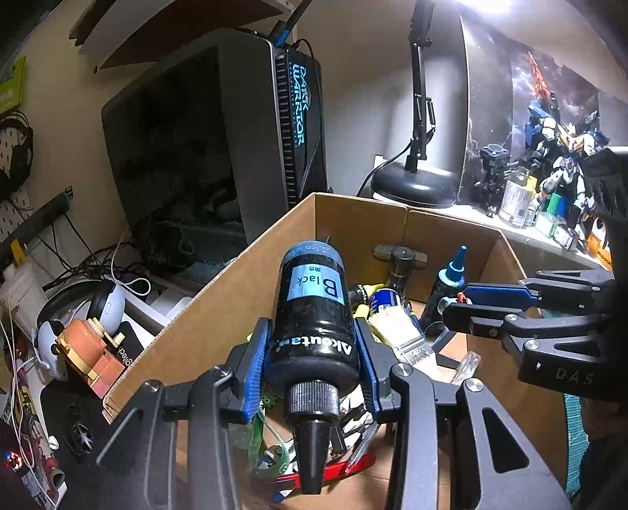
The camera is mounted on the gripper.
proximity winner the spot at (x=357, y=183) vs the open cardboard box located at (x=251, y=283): The open cardboard box located at (x=251, y=283)
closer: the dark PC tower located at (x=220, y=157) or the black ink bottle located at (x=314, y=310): The black ink bottle
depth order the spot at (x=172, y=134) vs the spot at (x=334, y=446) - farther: The spot at (x=172, y=134)
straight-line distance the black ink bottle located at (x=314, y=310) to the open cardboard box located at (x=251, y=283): 14 cm
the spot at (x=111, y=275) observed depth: 45 cm
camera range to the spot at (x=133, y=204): 45 cm
